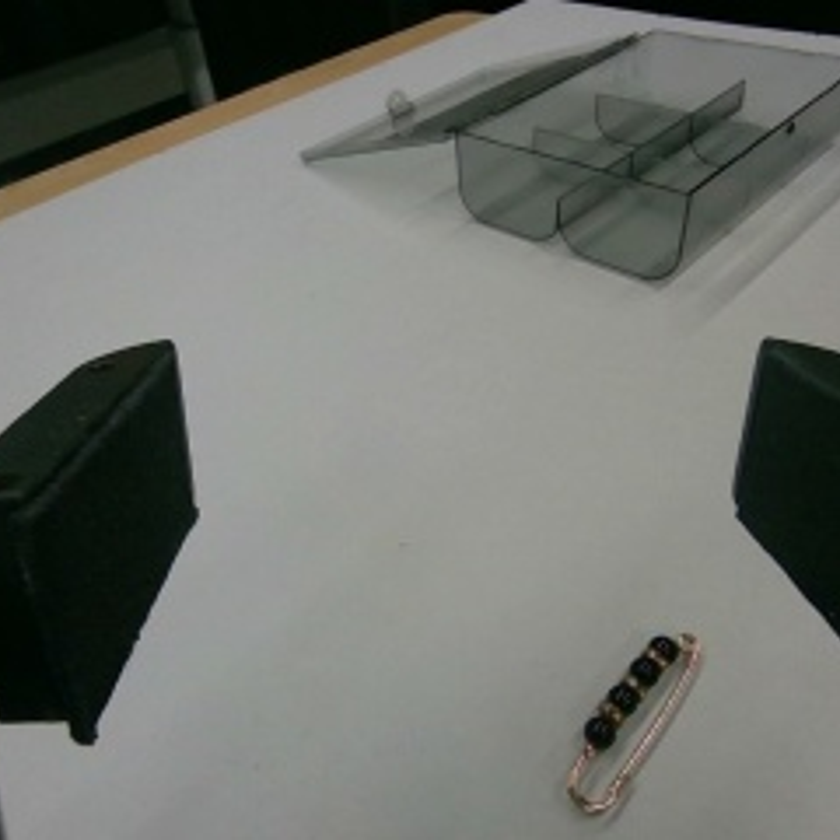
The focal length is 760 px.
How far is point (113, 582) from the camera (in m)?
0.084
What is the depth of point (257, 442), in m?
0.280
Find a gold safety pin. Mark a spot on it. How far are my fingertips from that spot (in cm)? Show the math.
Where the fingertips would meet: at (446, 387), depth ≈ 10.8 cm
Gold safety pin: at (666, 652), depth ≈ 19.7 cm
Ahead = object depth − fingertip depth = 19.7 − 10.8 = 8.9 cm
Right of the fingertips ≈ 6.1 cm
Down from the fingertips ≈ 6.5 cm
Distance = √(ahead² + right² + down²) = √(8.9² + 6.1² + 6.5²) = 12.6 cm
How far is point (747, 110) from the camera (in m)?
0.436
